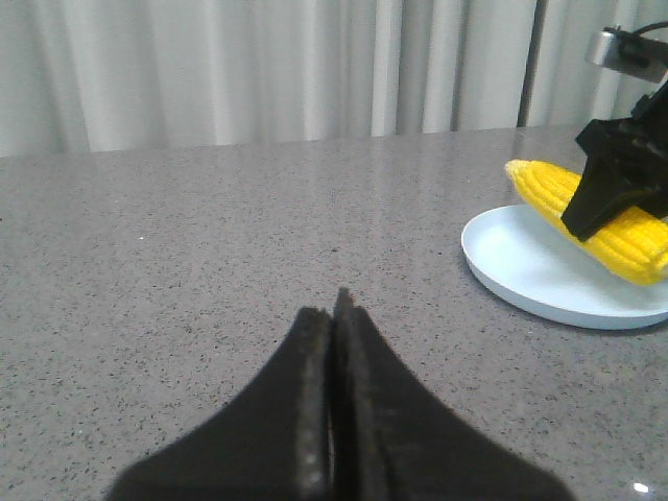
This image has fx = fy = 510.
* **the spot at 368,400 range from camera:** 79 millimeters
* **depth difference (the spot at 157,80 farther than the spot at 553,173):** 274 millimeters
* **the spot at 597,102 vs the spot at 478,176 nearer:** the spot at 478,176
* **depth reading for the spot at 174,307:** 399 millimeters
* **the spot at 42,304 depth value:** 405 millimeters
